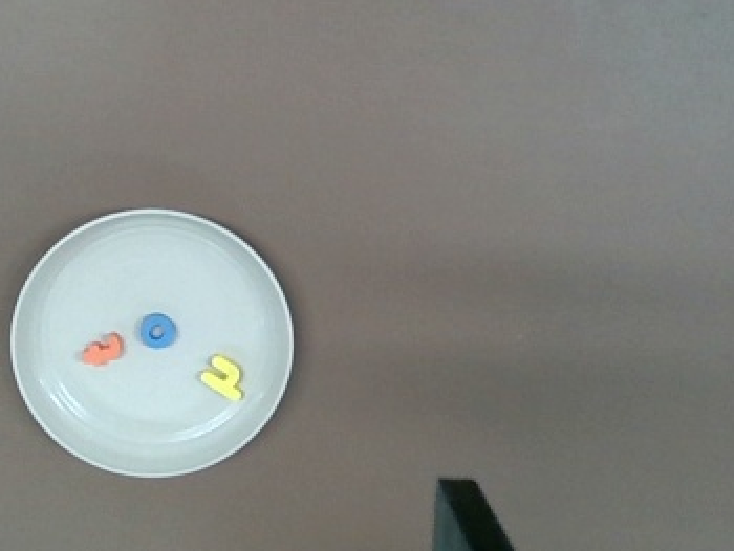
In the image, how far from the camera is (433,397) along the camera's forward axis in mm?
631

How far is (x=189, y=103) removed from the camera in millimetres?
550

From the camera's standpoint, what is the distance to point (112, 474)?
1.996ft

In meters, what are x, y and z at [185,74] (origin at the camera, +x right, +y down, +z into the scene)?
(-0.126, -0.140, 0.545)

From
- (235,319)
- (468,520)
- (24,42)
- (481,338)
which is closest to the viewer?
(468,520)

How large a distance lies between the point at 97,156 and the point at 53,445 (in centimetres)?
22.2

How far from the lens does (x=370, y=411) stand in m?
0.626

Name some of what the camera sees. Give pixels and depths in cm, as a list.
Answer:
- beige plate [152,441]: 59.8 cm

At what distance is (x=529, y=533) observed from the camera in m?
0.670

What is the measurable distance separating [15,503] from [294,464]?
0.703 ft

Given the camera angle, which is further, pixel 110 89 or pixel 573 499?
pixel 573 499

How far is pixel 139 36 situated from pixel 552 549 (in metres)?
0.501

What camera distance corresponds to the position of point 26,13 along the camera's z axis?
0.517 m

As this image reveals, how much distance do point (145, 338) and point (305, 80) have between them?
0.217 metres

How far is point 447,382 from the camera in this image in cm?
63.0

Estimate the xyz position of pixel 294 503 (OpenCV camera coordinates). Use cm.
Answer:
(-5.7, 17.4, 63.6)

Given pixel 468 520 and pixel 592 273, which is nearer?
pixel 468 520

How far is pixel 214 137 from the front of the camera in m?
0.559
